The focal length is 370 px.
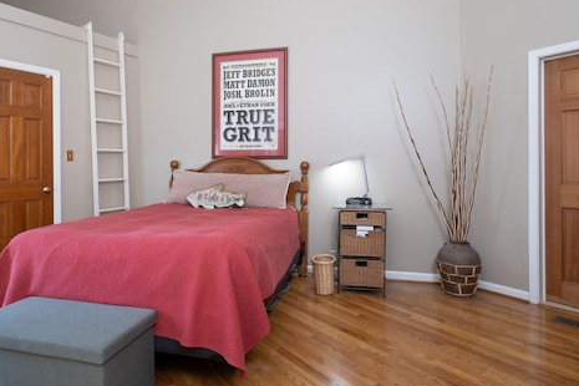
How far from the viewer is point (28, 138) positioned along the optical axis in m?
3.18

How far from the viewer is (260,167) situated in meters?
3.78

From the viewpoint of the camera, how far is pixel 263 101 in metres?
3.80

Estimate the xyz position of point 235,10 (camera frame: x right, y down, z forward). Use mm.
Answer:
(-577, -1950, 3810)

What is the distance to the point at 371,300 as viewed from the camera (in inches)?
122

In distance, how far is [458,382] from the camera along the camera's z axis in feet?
6.32

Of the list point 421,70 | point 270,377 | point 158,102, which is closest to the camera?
point 270,377

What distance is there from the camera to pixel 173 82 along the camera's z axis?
4042 mm

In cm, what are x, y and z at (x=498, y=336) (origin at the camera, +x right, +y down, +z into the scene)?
(130, 90, 247)

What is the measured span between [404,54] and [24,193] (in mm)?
3713

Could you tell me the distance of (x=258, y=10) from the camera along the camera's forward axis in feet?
12.3

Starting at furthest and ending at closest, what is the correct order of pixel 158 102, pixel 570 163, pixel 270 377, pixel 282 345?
pixel 158 102 → pixel 570 163 → pixel 282 345 → pixel 270 377

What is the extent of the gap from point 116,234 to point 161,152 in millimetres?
2291

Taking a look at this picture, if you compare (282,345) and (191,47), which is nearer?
(282,345)

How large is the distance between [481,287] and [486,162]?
110 centimetres

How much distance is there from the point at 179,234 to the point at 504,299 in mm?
2702

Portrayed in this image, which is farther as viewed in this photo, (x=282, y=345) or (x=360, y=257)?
(x=360, y=257)

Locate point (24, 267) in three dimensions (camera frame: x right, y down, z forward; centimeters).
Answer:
(-144, 40, 195)

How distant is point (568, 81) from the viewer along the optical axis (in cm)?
288

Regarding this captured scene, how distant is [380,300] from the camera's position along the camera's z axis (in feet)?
10.2

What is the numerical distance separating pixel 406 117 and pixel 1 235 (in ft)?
12.3

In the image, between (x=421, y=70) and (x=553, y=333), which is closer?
(x=553, y=333)

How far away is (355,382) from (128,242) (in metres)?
1.34
